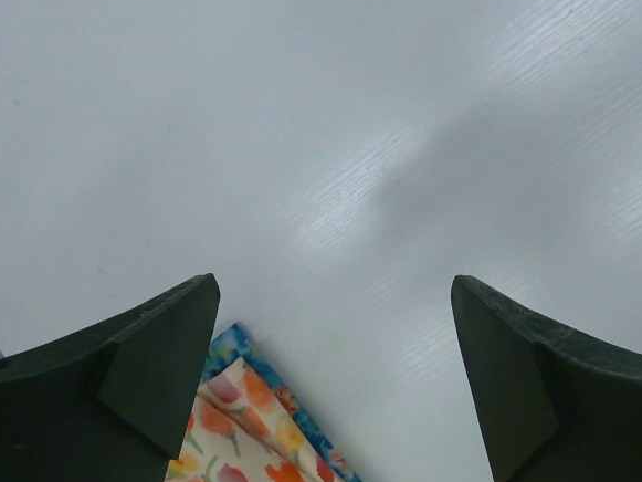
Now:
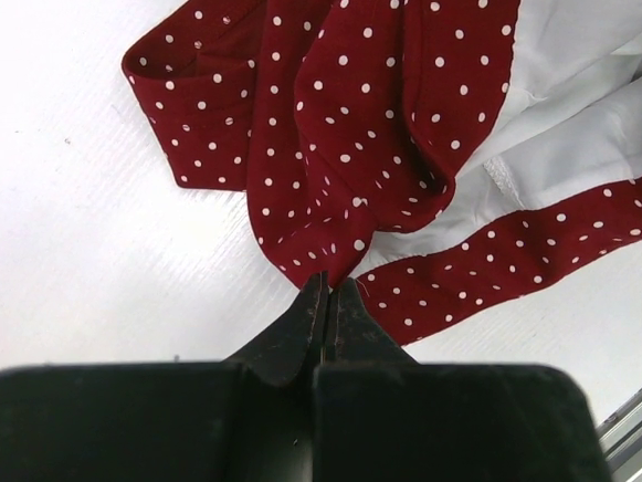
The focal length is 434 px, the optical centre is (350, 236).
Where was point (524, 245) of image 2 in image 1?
out of view
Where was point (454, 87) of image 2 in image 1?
out of view
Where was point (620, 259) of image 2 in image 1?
out of view
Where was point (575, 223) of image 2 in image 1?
out of view
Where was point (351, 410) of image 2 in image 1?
on the gripper
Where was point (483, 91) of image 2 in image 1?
out of view
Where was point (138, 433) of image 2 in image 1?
on the gripper
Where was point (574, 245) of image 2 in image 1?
out of view
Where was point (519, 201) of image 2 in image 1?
out of view
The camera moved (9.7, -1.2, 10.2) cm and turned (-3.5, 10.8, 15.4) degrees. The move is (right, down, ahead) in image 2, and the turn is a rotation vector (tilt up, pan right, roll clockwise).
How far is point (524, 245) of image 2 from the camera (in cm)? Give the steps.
Same point in image 1: out of view, so can't triangulate
Depth ≈ 16.8 cm
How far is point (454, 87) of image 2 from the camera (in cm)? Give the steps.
Same point in image 1: out of view, so can't triangulate
Depth ≈ 13.8 cm
